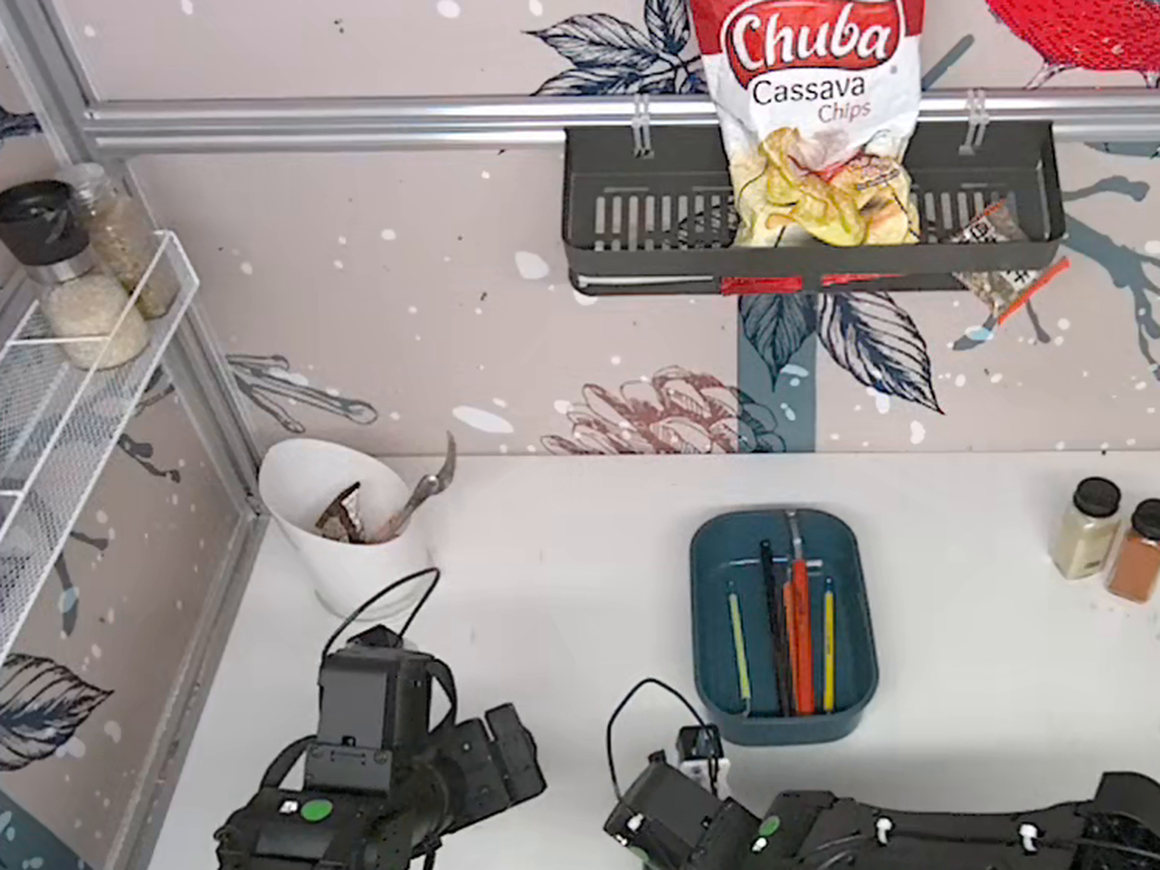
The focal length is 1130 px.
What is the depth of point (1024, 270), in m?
0.907
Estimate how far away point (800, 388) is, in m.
1.213
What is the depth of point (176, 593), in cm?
116.9
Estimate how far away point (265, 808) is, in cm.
58.9
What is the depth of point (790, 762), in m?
1.035
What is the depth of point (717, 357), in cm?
118.7
